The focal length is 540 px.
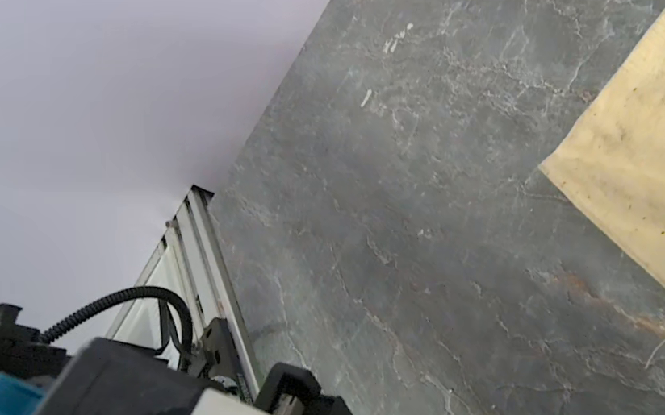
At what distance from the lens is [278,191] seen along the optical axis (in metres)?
0.571

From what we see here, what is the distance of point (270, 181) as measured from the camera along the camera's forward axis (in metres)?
0.589

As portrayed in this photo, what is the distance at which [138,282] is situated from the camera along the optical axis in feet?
2.533

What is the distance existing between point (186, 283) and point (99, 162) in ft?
0.524

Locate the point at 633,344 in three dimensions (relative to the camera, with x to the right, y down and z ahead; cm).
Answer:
(14.7, 6.2, 23.7)

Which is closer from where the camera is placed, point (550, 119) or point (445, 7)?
point (550, 119)

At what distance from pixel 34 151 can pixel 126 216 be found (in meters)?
0.112

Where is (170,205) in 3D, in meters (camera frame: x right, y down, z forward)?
(-0.190, 0.001, 0.736)

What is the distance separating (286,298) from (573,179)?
28.4 centimetres

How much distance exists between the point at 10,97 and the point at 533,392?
0.584 meters

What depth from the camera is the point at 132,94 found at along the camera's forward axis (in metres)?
0.657

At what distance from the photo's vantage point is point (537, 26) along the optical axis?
0.361 meters

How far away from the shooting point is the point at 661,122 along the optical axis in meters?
0.261

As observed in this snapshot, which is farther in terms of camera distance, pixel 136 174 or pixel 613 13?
pixel 136 174

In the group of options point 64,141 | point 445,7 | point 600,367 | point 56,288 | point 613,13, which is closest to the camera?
point 600,367

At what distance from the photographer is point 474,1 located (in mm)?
425

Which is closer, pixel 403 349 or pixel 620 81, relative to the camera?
pixel 620 81

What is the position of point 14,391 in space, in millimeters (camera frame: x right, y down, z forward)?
(-64, 37, 127)

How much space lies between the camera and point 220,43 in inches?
25.42

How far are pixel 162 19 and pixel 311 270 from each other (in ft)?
1.016

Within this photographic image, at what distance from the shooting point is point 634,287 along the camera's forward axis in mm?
247

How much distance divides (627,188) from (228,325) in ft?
1.326

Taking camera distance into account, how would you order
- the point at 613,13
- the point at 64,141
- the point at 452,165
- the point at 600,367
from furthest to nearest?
the point at 64,141 > the point at 452,165 > the point at 613,13 > the point at 600,367
